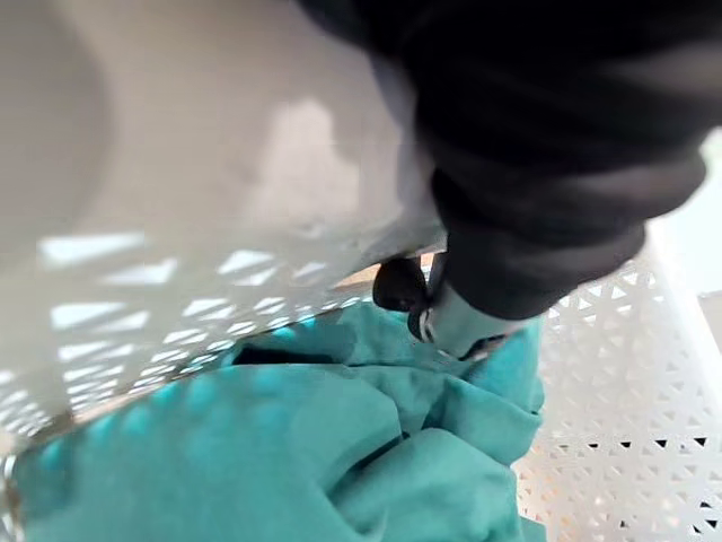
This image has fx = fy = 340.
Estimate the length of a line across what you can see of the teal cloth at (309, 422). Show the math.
True size: about 18.8 cm
Edges: (93, 422), (539, 422)
Size in pixels = 539 - 93 = 446 px
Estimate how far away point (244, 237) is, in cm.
5.6
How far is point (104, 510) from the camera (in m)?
0.12
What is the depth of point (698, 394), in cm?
13.7
